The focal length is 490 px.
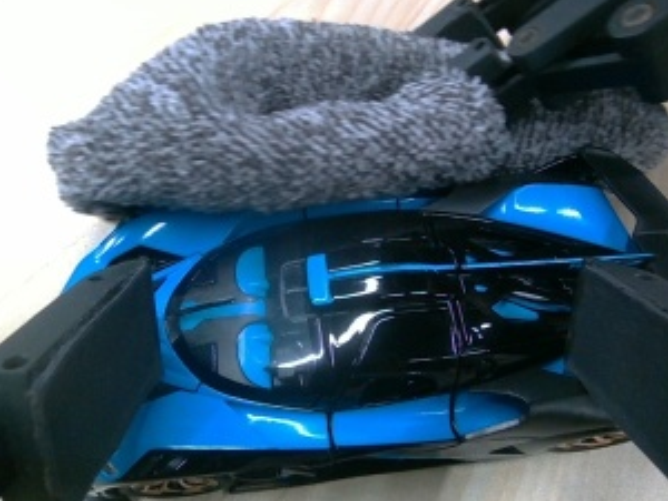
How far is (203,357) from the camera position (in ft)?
0.32

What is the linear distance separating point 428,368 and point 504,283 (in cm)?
2.5

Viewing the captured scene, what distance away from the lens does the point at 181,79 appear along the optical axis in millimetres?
99

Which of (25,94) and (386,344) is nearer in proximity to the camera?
(386,344)

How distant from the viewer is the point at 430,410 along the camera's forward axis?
0.10 meters

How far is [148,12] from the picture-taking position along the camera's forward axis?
21.0 centimetres

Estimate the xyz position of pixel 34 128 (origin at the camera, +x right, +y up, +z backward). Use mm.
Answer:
(-104, 42, -163)

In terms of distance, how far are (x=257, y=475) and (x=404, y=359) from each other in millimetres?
37

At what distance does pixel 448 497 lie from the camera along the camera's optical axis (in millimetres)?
108

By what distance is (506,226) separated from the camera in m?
0.12

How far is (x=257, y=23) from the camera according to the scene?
11.5cm

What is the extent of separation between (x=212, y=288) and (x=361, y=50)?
69mm

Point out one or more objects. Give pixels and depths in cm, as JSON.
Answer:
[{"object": "grey knitted cloth", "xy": [290, 121], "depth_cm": 10.0}]

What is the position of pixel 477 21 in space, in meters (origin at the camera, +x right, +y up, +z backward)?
(0.039, 0.062, -0.132)

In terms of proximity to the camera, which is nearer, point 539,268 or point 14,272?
point 539,268

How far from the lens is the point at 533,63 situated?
0.11 metres

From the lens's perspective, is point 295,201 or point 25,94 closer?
point 295,201

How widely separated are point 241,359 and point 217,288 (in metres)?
0.02
